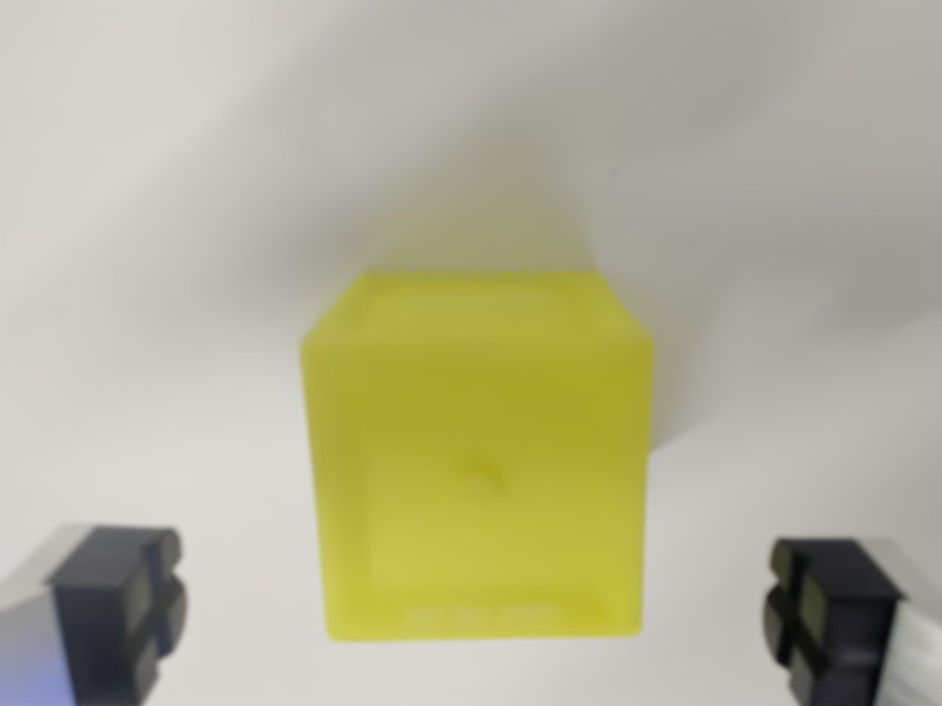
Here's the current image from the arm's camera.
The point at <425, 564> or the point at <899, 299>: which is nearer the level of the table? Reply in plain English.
The one that's lower is the point at <899, 299>.

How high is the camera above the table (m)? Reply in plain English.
The lens's height over the table is 0.160 metres.

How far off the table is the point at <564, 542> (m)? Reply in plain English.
The point at <564, 542> is 0.053 metres above the table.

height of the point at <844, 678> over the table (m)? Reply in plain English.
Measured up from the table, the point at <844, 678> is at 0.082 metres.

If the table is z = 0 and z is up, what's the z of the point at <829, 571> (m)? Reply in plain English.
The point at <829, 571> is 0.075 metres above the table.

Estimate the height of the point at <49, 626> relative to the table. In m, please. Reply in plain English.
Measured up from the table, the point at <49, 626> is at 0.085 metres.

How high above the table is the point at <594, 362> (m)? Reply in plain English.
The point at <594, 362> is 0.053 metres above the table.

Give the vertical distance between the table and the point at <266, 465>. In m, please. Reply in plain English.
Measured up from the table, the point at <266, 465> is at 0.000 metres.

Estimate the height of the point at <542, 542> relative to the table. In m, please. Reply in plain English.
Measured up from the table, the point at <542, 542> is at 0.053 metres.

